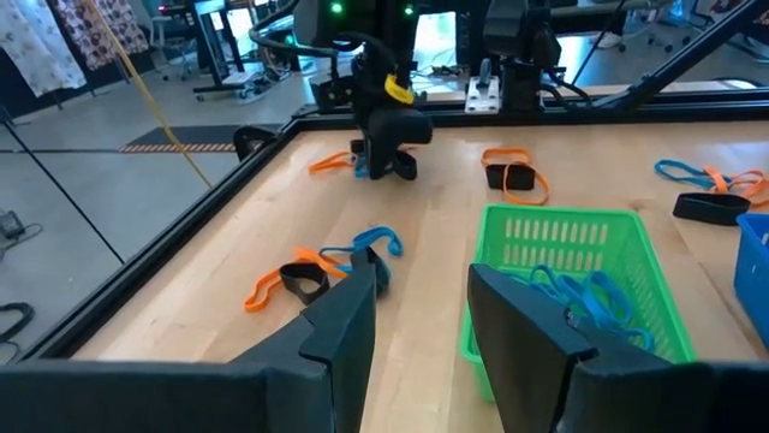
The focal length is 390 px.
What is the current distance between the fingertips and the green basket at (583, 241)? [millimetres] Roughly is fine. Answer in JSON.

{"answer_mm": 243}

From where this photo was taken, how far away is the blue basket at (751, 276)? [millimetres] Roughly is fine. Answer in JSON.

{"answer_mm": 258}

Relative to my fingertips, how far to the side is the blue basket at (751, 276)? [millimetres] Roughly is fine. Answer in JSON. Use signs: + is right.

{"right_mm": 233}

